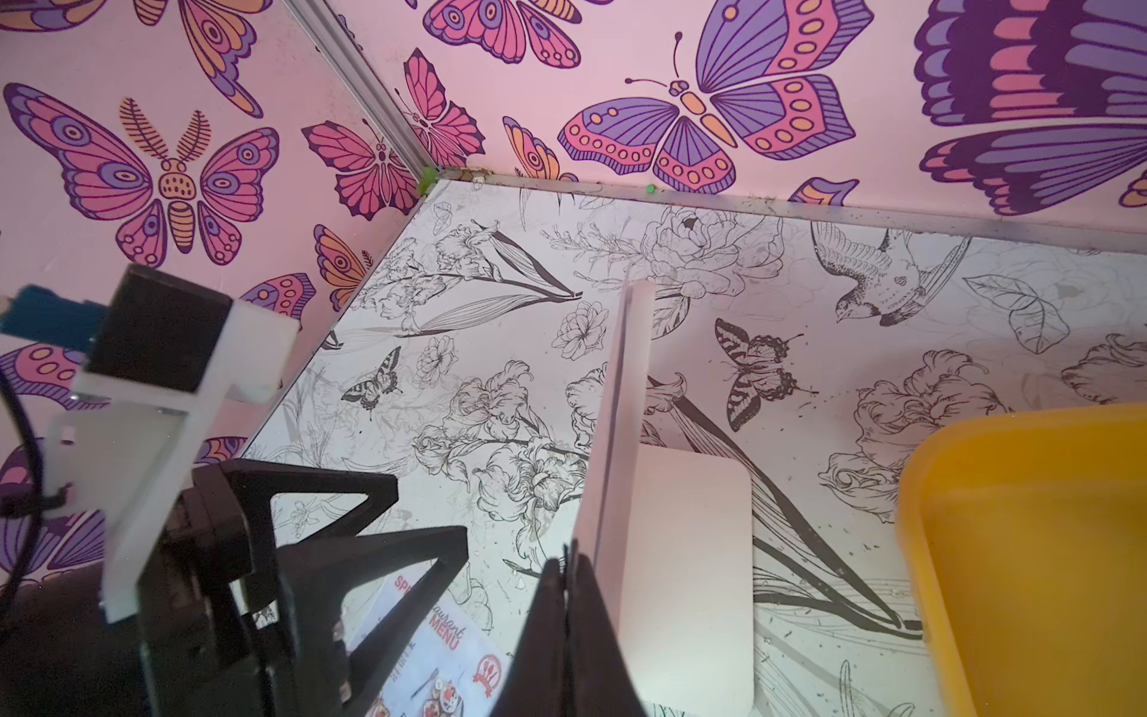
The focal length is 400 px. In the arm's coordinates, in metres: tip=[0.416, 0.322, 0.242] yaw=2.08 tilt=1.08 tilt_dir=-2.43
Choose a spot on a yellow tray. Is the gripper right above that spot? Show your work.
Yellow tray: pixel (1021, 516)
Spot straight below the gripper: (681, 618)
Gap right in the picture ≈ 0.200 m
Gap up in the picture ≈ 0.046 m
Picture right, in the arm's axes = (cos(yaw), sin(yaw)) = (cos(2.08), sin(2.08)) = (-0.487, 0.873)
Picture up, in the arm's axes = (-sin(yaw), cos(yaw)) = (-0.873, -0.487)
Move = gap right × picture right + gap up × picture up = 0.200 × (-0.487, 0.873) + 0.046 × (-0.873, -0.487) = (-0.138, 0.152) m
Goal = tip + move = (0.416, 0.322) + (-0.138, 0.152) = (0.278, 0.474) m
Distance to move = √((-0.138)² + 0.152²) = 0.205 m
Lined up (within 0.02 m)? 0.205 ≥ 0.02, so no
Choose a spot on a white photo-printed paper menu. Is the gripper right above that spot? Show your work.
White photo-printed paper menu: pixel (451, 668)
Spot straight below the gripper: (681, 618)
Gap right in the picture ≈ -0.178 m
Gap up in the picture ≈ -0.030 m
Picture right, in the arm's axes = (cos(yaw), sin(yaw)) = (cos(2.08), sin(2.08)) = (-0.487, 0.873)
Picture up, in the arm's axes = (-sin(yaw), cos(yaw)) = (-0.873, -0.487)
Move = gap right × picture right + gap up × picture up = -0.178 × (-0.487, 0.873) + (-0.030) × (-0.873, -0.487) = (0.113, -0.141) m
Goal = tip + move = (0.416, 0.322) + (0.113, -0.141) = (0.529, 0.181) m
Distance to move = √(0.113² + (-0.141)²) = 0.181 m
Lined up (within 0.02 m)? 0.181 ≥ 0.02, so no
